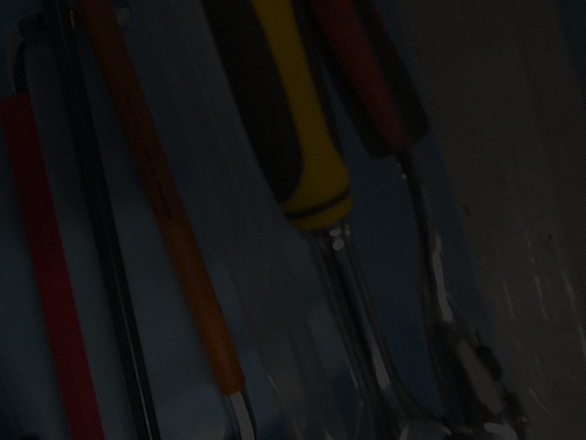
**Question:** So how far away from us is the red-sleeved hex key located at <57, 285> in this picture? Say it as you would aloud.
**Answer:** sixteen centimetres

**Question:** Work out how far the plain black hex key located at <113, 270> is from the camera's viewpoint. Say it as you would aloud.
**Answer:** seventeen centimetres

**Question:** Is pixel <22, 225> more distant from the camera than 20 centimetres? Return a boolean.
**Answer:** false

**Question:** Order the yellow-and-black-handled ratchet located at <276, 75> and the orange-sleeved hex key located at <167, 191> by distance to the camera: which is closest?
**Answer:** the yellow-and-black-handled ratchet

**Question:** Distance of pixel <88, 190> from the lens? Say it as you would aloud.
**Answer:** seventeen centimetres

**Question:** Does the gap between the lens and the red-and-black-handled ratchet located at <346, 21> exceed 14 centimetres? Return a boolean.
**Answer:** false

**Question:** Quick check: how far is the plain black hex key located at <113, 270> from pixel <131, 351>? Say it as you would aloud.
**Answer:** three centimetres

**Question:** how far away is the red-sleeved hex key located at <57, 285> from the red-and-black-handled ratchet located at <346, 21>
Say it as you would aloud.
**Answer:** twelve centimetres

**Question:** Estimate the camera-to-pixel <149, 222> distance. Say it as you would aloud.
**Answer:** nineteen centimetres

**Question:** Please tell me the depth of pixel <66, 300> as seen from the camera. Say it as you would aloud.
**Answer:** seventeen centimetres

